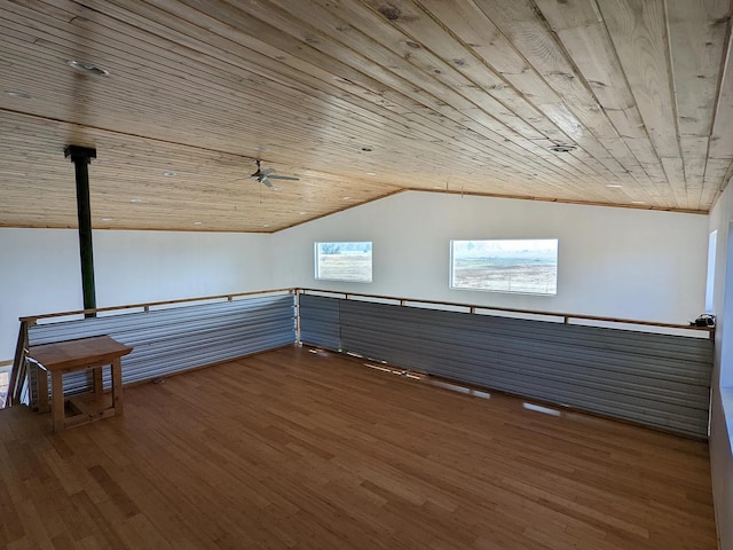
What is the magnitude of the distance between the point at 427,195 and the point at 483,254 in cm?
174

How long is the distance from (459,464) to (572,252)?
4.93m

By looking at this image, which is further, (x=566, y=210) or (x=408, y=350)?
(x=566, y=210)

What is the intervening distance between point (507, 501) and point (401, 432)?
1.22 meters

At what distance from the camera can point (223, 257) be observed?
10.7 m

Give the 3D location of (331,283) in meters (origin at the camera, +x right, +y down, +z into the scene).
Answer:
(-0.90, 0.22, 10.46)

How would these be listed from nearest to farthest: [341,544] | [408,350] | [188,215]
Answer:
[341,544] < [408,350] < [188,215]

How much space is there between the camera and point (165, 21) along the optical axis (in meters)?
1.58

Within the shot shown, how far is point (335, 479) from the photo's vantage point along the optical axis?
307 cm

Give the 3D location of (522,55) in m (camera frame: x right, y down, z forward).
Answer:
(0.53, -0.74, 1.37)

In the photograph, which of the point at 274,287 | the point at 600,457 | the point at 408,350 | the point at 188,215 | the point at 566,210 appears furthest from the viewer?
the point at 274,287

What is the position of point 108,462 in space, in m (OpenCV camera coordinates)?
(-2.09, 1.51, 3.28)

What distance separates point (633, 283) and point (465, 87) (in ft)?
19.6

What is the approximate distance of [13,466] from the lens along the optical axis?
3.20m

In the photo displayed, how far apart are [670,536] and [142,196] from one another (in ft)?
24.4

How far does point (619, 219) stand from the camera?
639 centimetres

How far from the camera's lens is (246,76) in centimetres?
216

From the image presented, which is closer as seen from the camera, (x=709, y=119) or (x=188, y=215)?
(x=709, y=119)

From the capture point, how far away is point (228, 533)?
248 centimetres

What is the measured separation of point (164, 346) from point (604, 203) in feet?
22.5

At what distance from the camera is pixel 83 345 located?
4.26 metres

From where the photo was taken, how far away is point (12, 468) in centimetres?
318

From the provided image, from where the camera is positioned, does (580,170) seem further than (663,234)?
No
